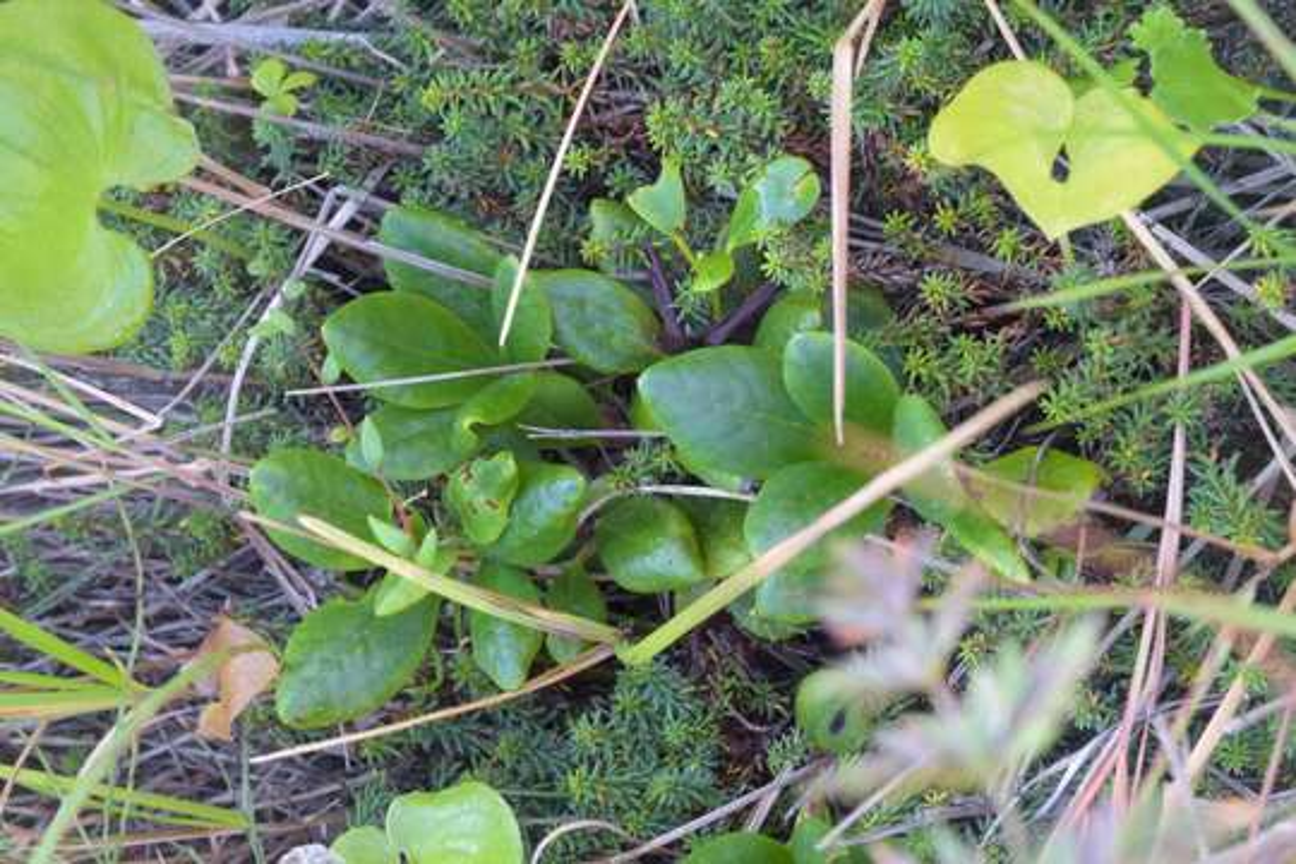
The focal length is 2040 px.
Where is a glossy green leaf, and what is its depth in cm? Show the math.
Position in the image: (1050, 130)
Endpoints: (939, 114), (1172, 176)
Size in the image = sqrt((1172 - 939)**2 + (176 - 114)**2) = 241 px
Physical size ~ 5.2 cm
Distance from the camera = focal length * physical size / size in the image = 2040 * 5.2 / 241 = 44.0 cm
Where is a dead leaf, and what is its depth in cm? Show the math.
Position in the image: (234, 675)
Endpoints: (217, 738), (246, 627)
Size in the image = sqrt((246 - 217)**2 + (738 - 627)**2) = 115 px
Physical size ~ 2.9 cm
Distance from the camera = focal length * physical size / size in the image = 2040 * 2.9 / 115 = 51.4 cm
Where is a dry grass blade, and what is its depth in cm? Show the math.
Position in the image: (831, 522)
Endpoints: (625, 661), (1042, 382)
Size in the image = sqrt((1042 - 625)**2 + (661 - 382)**2) = 502 px
Physical size ~ 9.9 cm
Distance from the camera = focal length * physical size / size in the image = 2040 * 9.9 / 502 = 40.2 cm
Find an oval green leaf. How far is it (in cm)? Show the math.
Position in the image: (406, 349)
Endpoints: (325, 322), (488, 378)
Size in the image = sqrt((488 - 325)**2 + (378 - 322)**2) = 172 px
Physical size ~ 4.2 cm
Distance from the camera = focal length * physical size / size in the image = 2040 * 4.2 / 172 = 49.8 cm
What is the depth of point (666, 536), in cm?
48.7
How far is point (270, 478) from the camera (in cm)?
49.3
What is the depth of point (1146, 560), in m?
0.46
